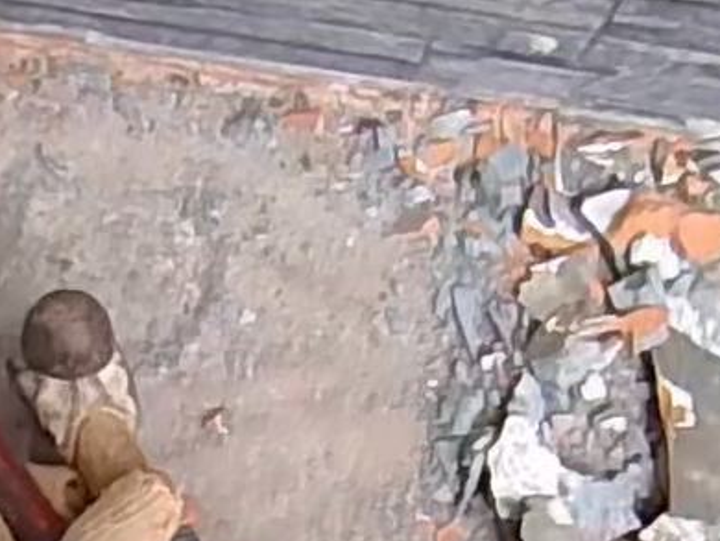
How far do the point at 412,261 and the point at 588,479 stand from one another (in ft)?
0.356

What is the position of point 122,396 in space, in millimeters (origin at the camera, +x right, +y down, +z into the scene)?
(-77, 41, 412)

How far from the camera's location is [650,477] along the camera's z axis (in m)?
0.498

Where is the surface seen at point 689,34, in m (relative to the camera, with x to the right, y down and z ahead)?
(0.107, -0.076, 0.421)

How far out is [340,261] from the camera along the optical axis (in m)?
0.506

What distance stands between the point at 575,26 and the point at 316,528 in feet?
0.684

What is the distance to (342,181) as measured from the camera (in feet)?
1.673

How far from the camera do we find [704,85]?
45.8 centimetres

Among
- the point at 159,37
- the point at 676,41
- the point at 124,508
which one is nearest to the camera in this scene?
the point at 124,508

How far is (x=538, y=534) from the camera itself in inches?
18.47

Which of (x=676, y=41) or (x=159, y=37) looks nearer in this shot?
(x=676, y=41)

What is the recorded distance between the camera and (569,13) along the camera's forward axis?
416mm

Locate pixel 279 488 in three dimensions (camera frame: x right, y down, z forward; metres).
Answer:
(-0.031, 0.084, 0.489)

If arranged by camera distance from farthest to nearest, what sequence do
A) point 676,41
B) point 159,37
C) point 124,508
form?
point 159,37
point 676,41
point 124,508

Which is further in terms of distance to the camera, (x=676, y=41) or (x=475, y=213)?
(x=475, y=213)

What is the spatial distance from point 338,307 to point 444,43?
111 mm

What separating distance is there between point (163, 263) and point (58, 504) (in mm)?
129

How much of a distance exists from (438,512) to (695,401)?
108 millimetres

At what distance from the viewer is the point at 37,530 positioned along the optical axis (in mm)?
383

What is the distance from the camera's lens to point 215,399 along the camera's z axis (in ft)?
1.615

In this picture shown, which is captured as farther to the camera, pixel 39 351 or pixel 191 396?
pixel 191 396

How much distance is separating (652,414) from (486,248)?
93 millimetres

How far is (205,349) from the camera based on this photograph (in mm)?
495
